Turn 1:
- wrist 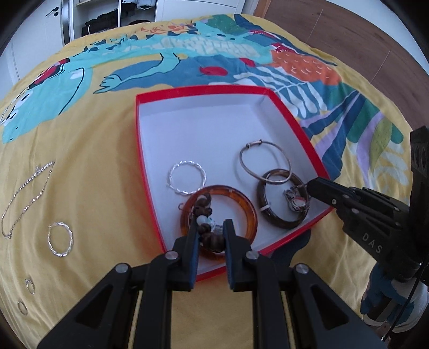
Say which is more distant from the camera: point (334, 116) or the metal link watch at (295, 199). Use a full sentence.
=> Depth comparison of point (334, 116) and the metal link watch at (295, 199): the farther is point (334, 116).
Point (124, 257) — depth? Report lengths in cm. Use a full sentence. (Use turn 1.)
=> The camera is separated from point (124, 257) by 12.5 centimetres.
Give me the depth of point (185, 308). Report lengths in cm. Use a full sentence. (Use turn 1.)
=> Measured from the camera, point (185, 308) is 11.3 centimetres away.
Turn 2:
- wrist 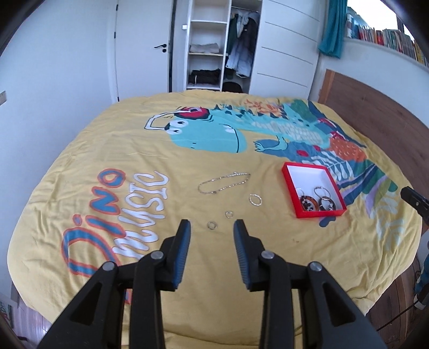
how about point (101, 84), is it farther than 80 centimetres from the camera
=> Yes
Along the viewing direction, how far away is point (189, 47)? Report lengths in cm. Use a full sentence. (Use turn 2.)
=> The z-distance from the camera to point (189, 47) is 125.1 centimetres.
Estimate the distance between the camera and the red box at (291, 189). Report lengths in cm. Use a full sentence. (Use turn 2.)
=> The camera sees the red box at (291, 189) at a depth of 47.7 centimetres.
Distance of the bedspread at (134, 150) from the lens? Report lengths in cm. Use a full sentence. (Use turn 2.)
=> The range from the camera to the bedspread at (134, 150) is 56.7 centimetres.
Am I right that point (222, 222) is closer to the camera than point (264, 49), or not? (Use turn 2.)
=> Yes
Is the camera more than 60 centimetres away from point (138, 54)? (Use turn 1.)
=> No
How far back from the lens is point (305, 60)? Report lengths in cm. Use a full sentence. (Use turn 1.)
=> The distance between the lens and point (305, 60) is 37.3 centimetres.
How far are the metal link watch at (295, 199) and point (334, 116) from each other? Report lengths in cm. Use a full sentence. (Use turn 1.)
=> The real-world distance between the metal link watch at (295, 199) and point (334, 116) is approximately 30.1 centimetres.
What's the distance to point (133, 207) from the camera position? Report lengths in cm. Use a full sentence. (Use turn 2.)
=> Point (133, 207) lies at roughly 39.4 centimetres from the camera.
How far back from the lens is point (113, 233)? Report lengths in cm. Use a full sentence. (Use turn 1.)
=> Looking through the camera, point (113, 233) is about 13.2 centimetres away.
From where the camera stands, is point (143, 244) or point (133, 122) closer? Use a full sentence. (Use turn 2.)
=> In the depth comparison of point (143, 244) and point (133, 122), the closer one is point (143, 244).
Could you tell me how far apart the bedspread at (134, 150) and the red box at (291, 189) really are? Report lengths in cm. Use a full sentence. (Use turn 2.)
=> Going straight from the bedspread at (134, 150) to the red box at (291, 189) covers 56.9 centimetres.
